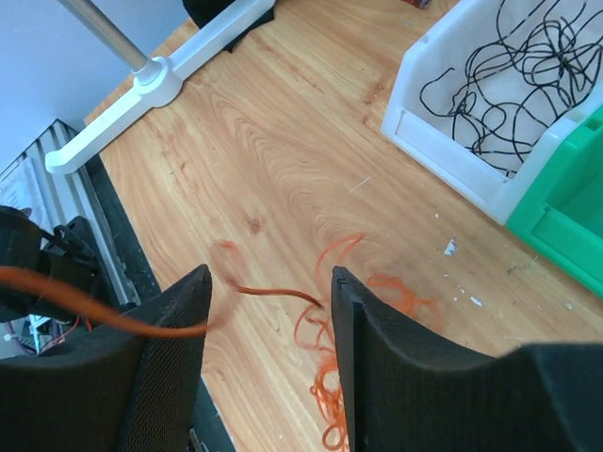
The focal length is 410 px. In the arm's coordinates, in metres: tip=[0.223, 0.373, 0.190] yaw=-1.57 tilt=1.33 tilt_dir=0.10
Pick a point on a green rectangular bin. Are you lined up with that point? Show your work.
Green rectangular bin: at (601, 216)
Where the gripper would land if lowered straight down: (378, 345)
Offset right in the image ≈ 0.156 m
Offset up in the image ≈ 0.071 m
Image right, in the arm's axes = (cos(yaw), sin(yaw)) = (cos(-1.57), sin(-1.57)) = (0.001, -1.000)
Image up, in the arm's axes = (-sin(yaw), cos(yaw)) = (1.000, 0.001)
Move = offset right · image right + offset up · image up = 0.156 · (0.001, -1.000) + 0.071 · (1.000, 0.001) = (0.071, -0.156) m
Target = tip + move = (0.223, 0.373) + (0.071, -0.156) = (0.294, 0.217) m
Length of the move = √(0.071² + (-0.156)²) = 0.171 m
Lined up (within 0.02 m)? 0.171 ≥ 0.02, so no
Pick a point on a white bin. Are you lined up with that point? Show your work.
White bin: at (417, 131)
Where the gripper would land if lowered straight down: (378, 345)
Offset right in the image ≈ 0.053 m
Offset up in the image ≈ 0.144 m
Image right, in the arm's axes = (cos(yaw), sin(yaw)) = (cos(-1.57), sin(-1.57)) = (0.001, -1.000)
Image up, in the arm's axes = (-sin(yaw), cos(yaw)) = (1.000, 0.001)
Move = offset right · image right + offset up · image up = 0.053 · (0.001, -1.000) + 0.144 · (1.000, 0.001) = (0.144, -0.053) m
Target = tip + move = (0.223, 0.373) + (0.144, -0.053) = (0.367, 0.320) m
Length of the move = √(0.144² + (-0.053)²) = 0.153 m
Lined up (within 0.02 m)? 0.153 ≥ 0.02, so no
